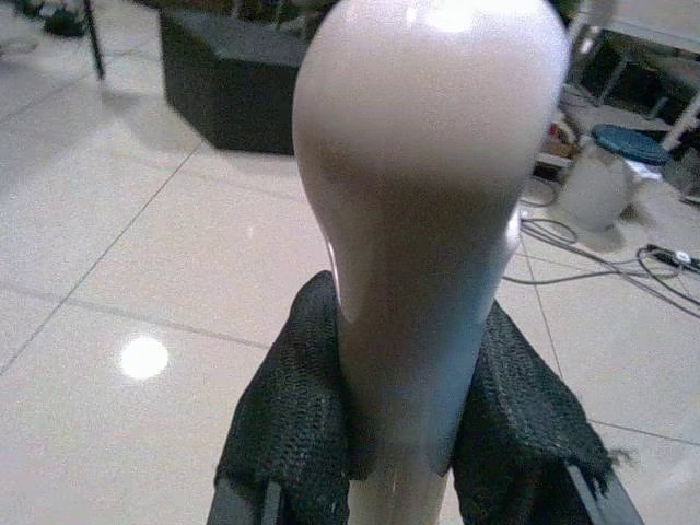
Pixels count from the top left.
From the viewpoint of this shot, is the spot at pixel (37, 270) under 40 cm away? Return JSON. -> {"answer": false}
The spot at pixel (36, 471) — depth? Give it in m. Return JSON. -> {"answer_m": 0.62}
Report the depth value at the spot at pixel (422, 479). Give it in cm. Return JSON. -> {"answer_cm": 7}
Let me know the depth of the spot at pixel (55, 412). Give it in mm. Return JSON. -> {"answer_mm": 679}
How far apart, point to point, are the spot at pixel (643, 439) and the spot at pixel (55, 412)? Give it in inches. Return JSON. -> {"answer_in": 41}
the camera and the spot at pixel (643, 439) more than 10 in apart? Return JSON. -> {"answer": true}
